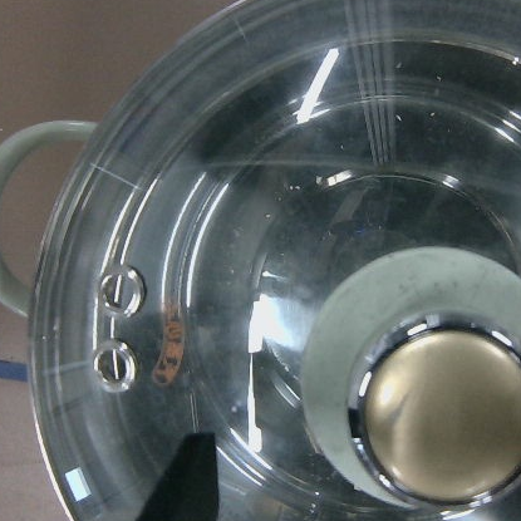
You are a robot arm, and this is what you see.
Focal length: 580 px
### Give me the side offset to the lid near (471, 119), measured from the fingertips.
right: 1.6 inches

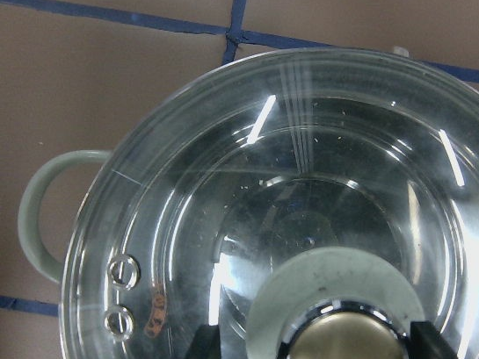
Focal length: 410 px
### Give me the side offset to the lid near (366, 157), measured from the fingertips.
right: 1.6 inches

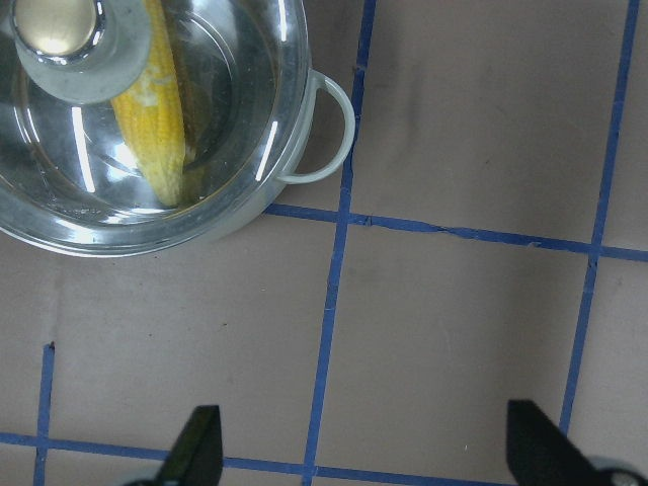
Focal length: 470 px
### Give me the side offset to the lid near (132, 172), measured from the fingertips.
left: 6.2 inches

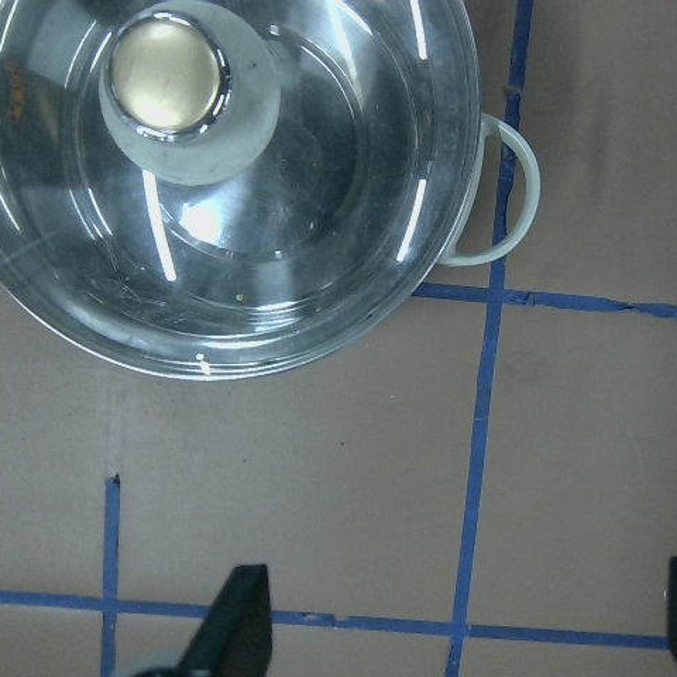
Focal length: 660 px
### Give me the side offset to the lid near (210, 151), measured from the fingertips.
left: 3.5 inches

